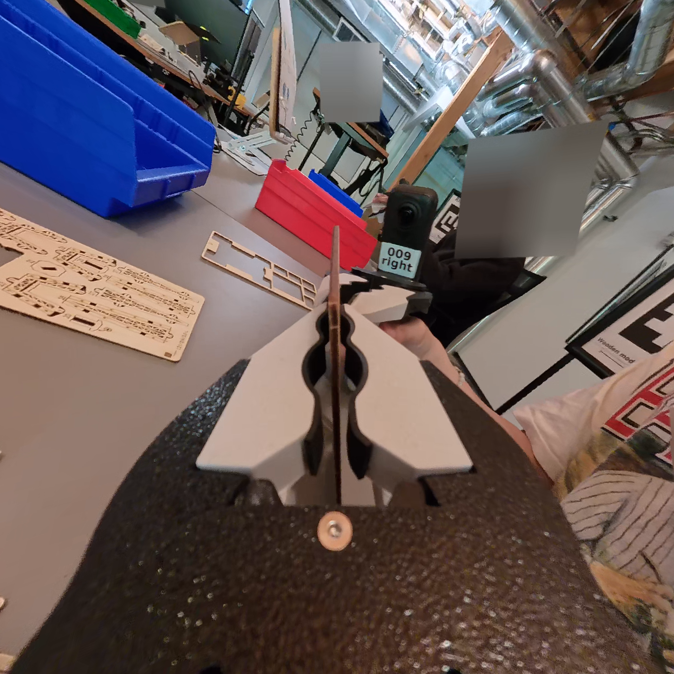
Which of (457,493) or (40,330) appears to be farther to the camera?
(40,330)

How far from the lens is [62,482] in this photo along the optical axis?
12.0 cm

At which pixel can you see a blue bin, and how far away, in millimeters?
(91, 127), 221 millimeters

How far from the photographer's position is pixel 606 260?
9.213 feet

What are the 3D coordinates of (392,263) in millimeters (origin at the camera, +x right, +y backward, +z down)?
(57, -290, -76)

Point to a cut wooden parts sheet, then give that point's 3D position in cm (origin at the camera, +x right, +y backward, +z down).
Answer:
[91,291], at (-17.0, -19.6, -3.1)

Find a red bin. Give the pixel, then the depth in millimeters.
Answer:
(310, 215), 626 millimeters

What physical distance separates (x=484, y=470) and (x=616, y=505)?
30.9cm

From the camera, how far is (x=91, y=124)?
22.0cm

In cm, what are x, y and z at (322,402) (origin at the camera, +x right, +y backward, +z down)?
(-1.4, -25.8, 6.0)

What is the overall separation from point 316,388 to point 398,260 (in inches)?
5.92

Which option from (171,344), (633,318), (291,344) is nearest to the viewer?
(291,344)

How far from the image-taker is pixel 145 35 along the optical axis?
248.5 centimetres

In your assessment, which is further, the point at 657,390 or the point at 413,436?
the point at 657,390

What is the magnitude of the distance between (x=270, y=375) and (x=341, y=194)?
1.282 meters

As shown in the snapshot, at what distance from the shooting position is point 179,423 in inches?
2.91

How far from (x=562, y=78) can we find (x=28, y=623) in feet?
12.647

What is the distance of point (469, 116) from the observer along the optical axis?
4.101 meters

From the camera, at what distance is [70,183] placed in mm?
247

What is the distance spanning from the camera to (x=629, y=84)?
219.0 centimetres
